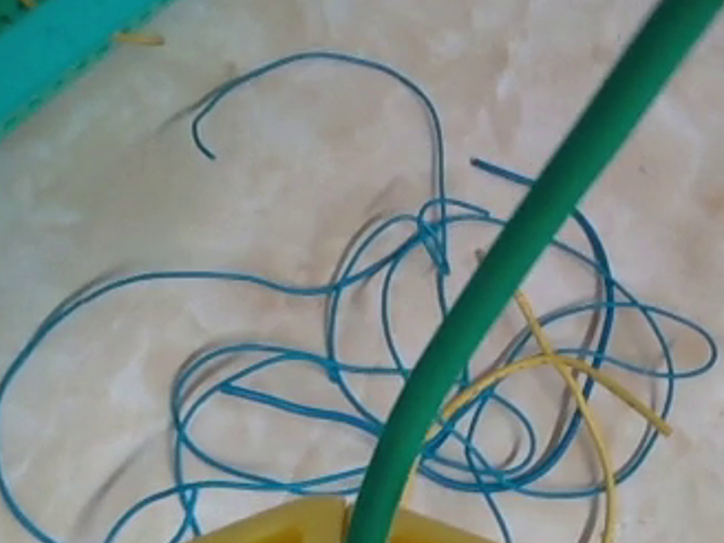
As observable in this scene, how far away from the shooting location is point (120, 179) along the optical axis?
304mm

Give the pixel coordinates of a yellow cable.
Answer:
[590,420]

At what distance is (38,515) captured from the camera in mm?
261

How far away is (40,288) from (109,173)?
0.157ft

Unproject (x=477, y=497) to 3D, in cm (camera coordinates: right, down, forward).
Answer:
(3.9, 7.6, 30.0)

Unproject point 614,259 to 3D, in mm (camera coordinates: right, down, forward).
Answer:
(101, -5, 349)

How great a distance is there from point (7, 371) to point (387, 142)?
16.1 centimetres

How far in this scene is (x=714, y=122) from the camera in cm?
39.0

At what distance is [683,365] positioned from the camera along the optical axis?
341 millimetres

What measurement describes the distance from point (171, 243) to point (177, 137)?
0.04 m

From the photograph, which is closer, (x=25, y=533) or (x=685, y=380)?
(x=25, y=533)

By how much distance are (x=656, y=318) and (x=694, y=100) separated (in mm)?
112

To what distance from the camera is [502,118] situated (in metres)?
0.36

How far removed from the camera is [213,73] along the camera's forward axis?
329mm

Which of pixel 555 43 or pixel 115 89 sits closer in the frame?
pixel 115 89

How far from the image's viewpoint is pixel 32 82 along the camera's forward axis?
19.5 cm

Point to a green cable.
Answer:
(577, 153)

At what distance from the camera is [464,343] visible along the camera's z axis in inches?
2.53

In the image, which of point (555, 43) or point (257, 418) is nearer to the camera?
point (257, 418)
